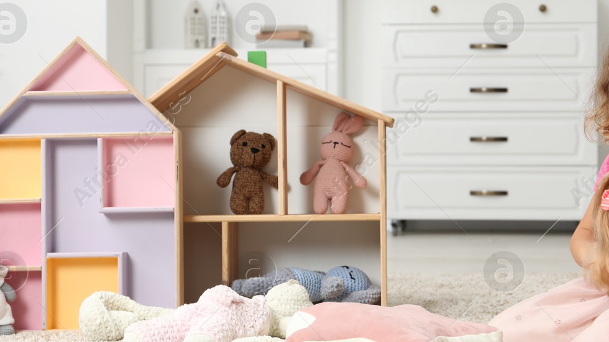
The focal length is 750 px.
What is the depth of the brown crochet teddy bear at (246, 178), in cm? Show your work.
Opposite edges: (244, 130), (244, 214)
Physical size ≈ 19.6 cm
Size in the image = 214 − 130 = 84 px
Distance from the camera = focal length × physical size / size in the image = 750 × 19.6 / 84 = 175.0 cm
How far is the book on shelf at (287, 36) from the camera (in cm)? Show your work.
Opposite edges: (255, 36), (312, 36)
Physical size ≈ 26.2 cm
Size in the image = 312 − 255 = 57 px
Distance from the camera = focal length × physical size / size in the image = 750 × 26.2 / 57 = 344.7 cm
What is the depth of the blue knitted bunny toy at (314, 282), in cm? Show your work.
Opposite edges: (231, 285), (380, 288)
Physical size ≈ 34.1 cm
Size in the image = √((380 − 231)² + (288 − 285)²) = 149 px
Distance from the camera = focal length × physical size / size in the image = 750 × 34.1 / 149 = 171.6 cm
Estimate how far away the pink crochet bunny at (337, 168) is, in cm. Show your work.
Opposite edges: (364, 120), (313, 206)
Physical size ≈ 23.3 cm
Size in the image = √((364 − 313)² + (206 − 120)²) = 100 px
Distance from the camera = focal length × physical size / size in the image = 750 × 23.3 / 100 = 174.8 cm
